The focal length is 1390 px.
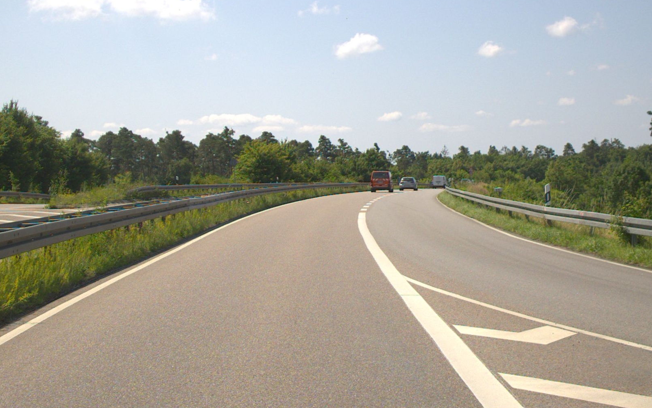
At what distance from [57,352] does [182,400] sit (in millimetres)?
2629

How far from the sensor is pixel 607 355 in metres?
11.7

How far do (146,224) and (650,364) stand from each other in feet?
60.2

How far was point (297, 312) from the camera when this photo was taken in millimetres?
15011

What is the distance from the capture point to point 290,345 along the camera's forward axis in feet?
40.0

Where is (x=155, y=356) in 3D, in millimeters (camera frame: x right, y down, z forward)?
(-1389, 1233, 11385)

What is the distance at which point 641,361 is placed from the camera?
11.3 metres

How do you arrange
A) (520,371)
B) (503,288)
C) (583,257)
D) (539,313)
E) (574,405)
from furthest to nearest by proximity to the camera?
(583,257)
(503,288)
(539,313)
(520,371)
(574,405)

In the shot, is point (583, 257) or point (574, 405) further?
point (583, 257)

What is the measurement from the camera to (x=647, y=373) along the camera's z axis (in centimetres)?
1067

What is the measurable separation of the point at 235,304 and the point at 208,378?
568cm

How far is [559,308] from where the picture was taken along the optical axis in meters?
15.9

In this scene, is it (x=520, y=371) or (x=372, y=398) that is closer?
(x=372, y=398)

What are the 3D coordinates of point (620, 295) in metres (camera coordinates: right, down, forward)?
(3.88, 1.19, 18.41)

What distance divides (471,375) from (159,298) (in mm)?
6755

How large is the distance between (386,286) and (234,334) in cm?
611

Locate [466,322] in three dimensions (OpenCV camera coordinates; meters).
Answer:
(1.42, 1.19, 14.13)

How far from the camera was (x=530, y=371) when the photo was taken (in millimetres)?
10678

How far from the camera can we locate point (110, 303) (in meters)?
15.6

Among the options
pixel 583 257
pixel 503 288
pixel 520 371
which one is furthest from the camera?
pixel 583 257

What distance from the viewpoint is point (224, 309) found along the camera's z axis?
49.9ft

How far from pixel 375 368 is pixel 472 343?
1914 mm
